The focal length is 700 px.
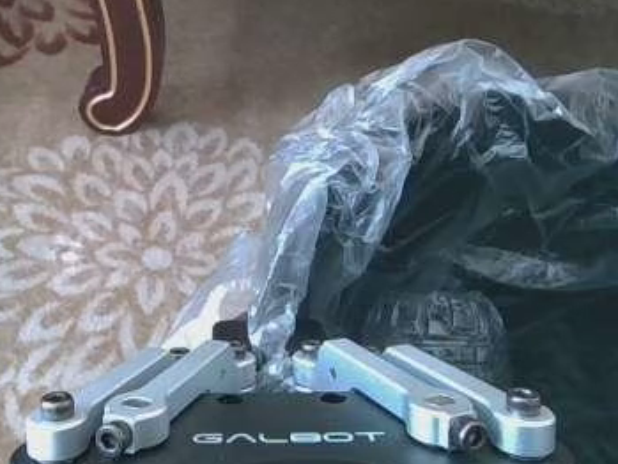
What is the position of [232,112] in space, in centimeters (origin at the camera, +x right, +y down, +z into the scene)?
(-9.9, -15.5, 89.1)

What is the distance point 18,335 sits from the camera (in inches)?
24.24

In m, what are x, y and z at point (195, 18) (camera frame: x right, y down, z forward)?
(-0.172, -0.325, 1.029)

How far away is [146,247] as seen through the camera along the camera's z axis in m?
0.713

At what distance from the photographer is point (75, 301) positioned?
0.651 meters

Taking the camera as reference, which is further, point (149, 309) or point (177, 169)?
point (177, 169)

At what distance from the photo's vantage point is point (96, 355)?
619mm

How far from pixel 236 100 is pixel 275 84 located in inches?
2.78

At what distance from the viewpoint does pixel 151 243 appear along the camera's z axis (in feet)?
2.357

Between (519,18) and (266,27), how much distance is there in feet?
1.490

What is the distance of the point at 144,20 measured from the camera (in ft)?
2.345

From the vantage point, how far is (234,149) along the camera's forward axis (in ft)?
2.766

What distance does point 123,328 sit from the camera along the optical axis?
643mm

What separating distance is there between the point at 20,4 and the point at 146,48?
0.369 meters

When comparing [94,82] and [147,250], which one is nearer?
[147,250]

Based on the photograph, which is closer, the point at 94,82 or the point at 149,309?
the point at 149,309

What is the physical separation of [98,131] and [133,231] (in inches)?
6.56
